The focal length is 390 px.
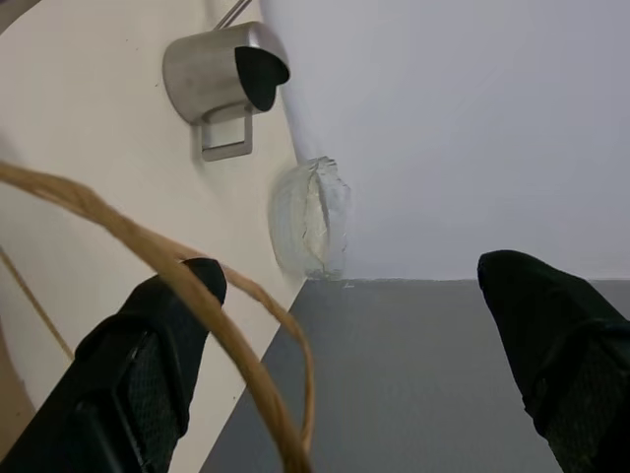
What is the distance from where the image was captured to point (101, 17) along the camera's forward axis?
0.864 feet

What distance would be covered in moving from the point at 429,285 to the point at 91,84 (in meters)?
0.566

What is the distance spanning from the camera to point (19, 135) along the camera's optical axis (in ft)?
0.679

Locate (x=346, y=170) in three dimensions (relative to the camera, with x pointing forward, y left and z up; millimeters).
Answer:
(607, -58, 103)

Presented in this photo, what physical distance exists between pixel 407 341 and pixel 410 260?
0.149 meters

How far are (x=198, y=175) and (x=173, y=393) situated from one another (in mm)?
311

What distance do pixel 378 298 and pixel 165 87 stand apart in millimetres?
471

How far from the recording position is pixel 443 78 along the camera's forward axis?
0.505m

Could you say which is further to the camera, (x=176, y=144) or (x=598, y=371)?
(x=176, y=144)

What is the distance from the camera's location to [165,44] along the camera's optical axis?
1.065 ft

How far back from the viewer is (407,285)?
672mm

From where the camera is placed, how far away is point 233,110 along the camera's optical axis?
330mm

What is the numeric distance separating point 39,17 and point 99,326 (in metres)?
0.242

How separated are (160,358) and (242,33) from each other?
294 millimetres

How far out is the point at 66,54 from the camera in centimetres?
23.6

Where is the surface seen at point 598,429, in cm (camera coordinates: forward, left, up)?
(6.2, -4.6, -3.1)

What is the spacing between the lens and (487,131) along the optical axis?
525 mm

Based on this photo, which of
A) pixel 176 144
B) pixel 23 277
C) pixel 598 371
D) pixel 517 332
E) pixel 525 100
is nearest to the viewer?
pixel 598 371

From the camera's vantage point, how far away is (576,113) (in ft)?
1.588

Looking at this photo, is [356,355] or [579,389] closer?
[579,389]

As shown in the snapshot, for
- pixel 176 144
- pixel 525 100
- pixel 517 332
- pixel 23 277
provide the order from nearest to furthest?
pixel 517 332 → pixel 23 277 → pixel 176 144 → pixel 525 100

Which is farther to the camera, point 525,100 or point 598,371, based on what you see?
point 525,100

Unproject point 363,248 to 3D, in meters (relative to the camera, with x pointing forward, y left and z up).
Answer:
(0.672, -0.093, -0.021)
